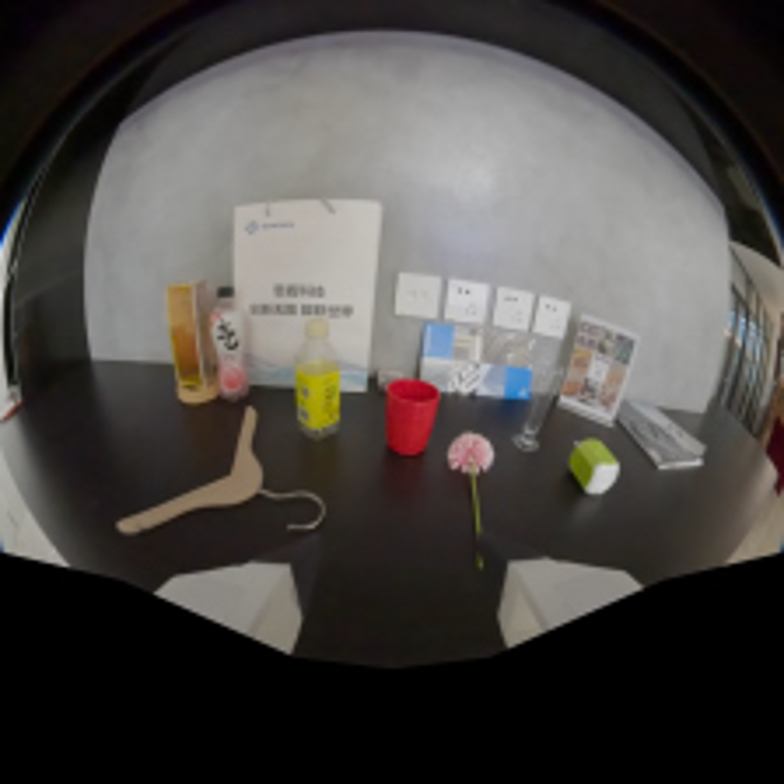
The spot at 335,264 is 241 millimeters above the tabletop.
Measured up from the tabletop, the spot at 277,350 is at 79 millimeters.
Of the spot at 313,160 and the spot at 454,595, the spot at 454,595 is lower.
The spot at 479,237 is 324 millimeters above the tabletop.
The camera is 269 millimeters above the tabletop.
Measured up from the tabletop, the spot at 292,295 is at 185 millimeters.
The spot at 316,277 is 219 millimeters above the tabletop.
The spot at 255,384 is 0 millimeters above the tabletop.
